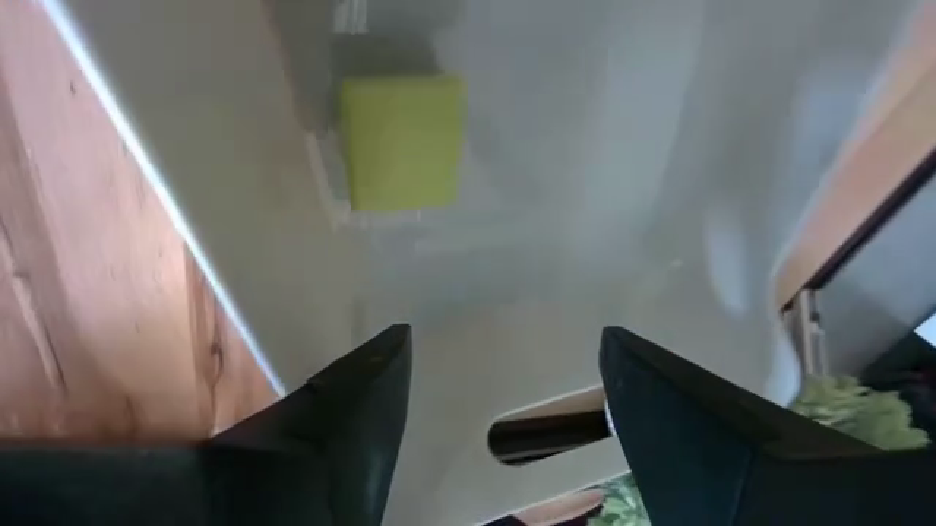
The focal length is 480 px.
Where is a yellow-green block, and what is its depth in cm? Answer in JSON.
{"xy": [401, 111], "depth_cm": 12.7}
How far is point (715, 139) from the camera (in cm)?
17.1
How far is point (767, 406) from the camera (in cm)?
6.9
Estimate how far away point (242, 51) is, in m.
0.109
